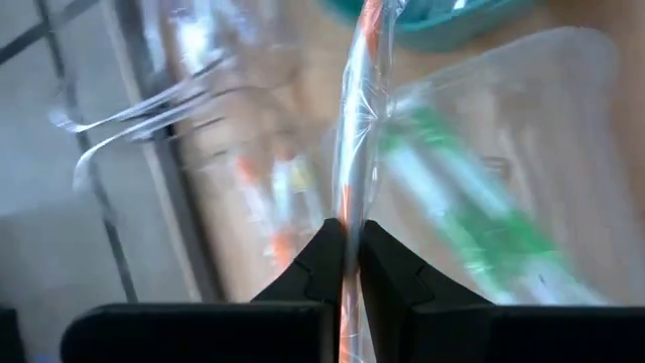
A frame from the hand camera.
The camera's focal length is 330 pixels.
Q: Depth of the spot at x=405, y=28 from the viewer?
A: roughly 23.1cm
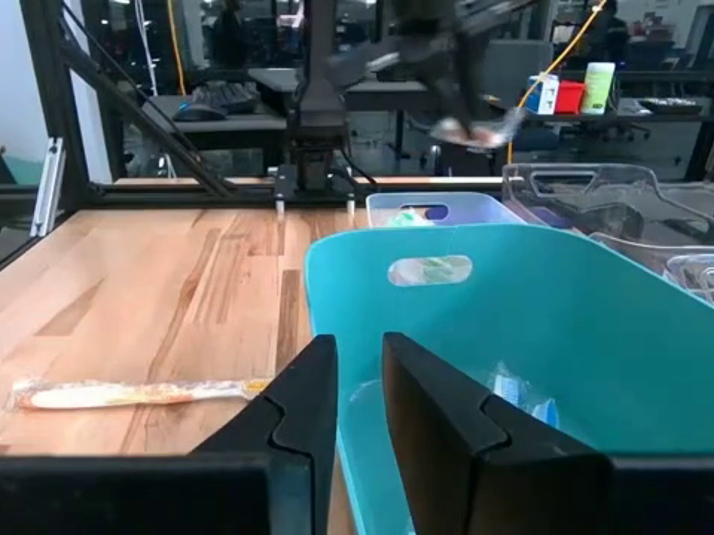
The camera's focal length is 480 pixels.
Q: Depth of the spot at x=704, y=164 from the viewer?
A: roughly 387.3cm
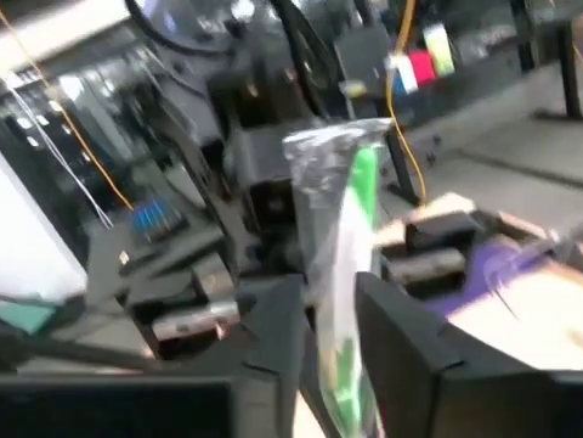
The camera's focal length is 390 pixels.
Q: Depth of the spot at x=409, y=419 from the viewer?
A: roughly 6.9cm
